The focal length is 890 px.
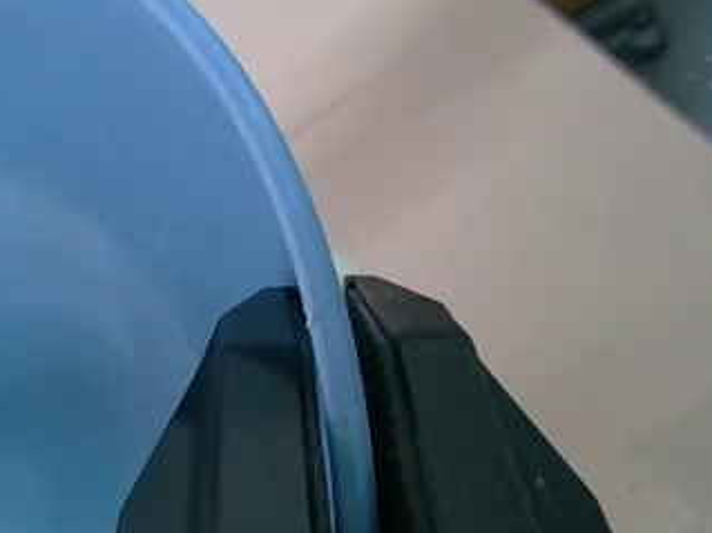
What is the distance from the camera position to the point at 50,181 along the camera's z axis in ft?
0.374

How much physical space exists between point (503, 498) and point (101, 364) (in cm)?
7.1

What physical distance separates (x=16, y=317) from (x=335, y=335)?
6.7cm

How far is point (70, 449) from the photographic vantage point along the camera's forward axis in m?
0.121

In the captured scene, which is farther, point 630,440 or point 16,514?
point 630,440

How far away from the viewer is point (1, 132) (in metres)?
0.112

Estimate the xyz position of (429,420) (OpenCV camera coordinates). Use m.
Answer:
(0.005, 0.012, 0.068)

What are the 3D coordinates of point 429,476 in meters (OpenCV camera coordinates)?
(0.005, 0.015, 0.065)

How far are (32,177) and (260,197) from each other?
0.041m

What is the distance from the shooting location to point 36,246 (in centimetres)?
11.8

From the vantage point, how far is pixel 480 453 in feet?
0.220

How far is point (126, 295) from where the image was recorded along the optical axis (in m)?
0.116

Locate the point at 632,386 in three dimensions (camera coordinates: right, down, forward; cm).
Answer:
(7.0, 3.1, 23.8)

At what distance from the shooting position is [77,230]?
0.380 ft

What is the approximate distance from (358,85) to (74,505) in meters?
0.272

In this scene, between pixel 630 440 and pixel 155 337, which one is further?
pixel 630 440

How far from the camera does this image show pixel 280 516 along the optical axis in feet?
0.203

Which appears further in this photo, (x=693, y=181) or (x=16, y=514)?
(x=693, y=181)

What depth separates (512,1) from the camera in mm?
347

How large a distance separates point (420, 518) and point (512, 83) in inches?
10.89
